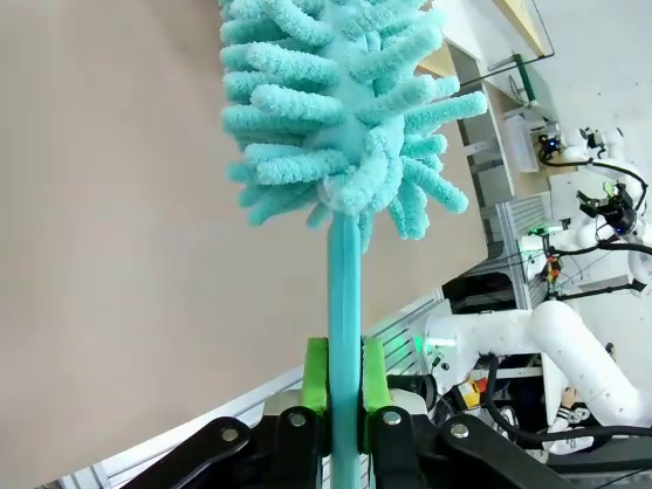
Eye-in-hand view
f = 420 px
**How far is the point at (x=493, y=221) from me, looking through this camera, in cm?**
About 251.1 cm

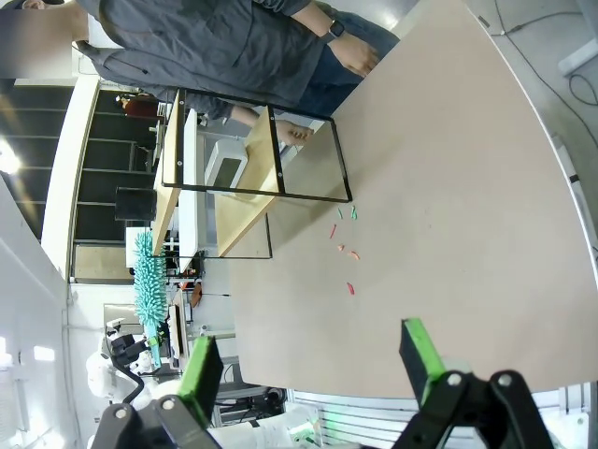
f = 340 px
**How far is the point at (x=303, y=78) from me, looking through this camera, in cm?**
About 78.0 cm

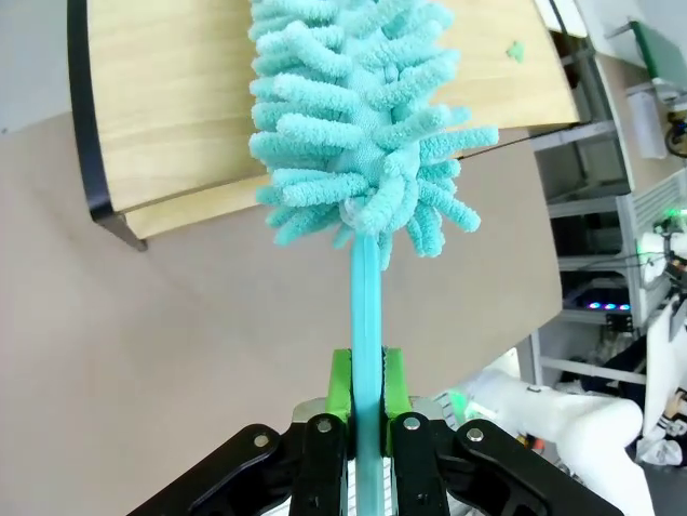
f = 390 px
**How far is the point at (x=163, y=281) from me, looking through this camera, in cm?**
About 47.3 cm

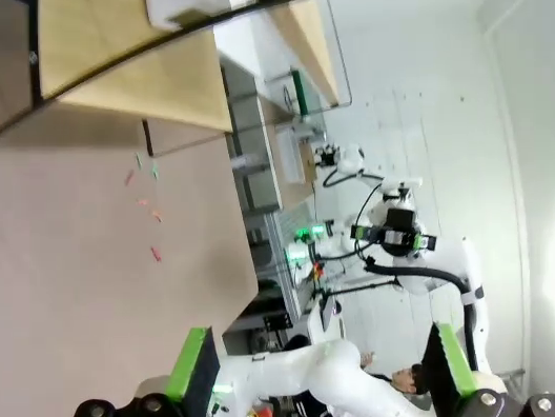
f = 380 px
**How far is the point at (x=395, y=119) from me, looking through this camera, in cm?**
About 353.2 cm

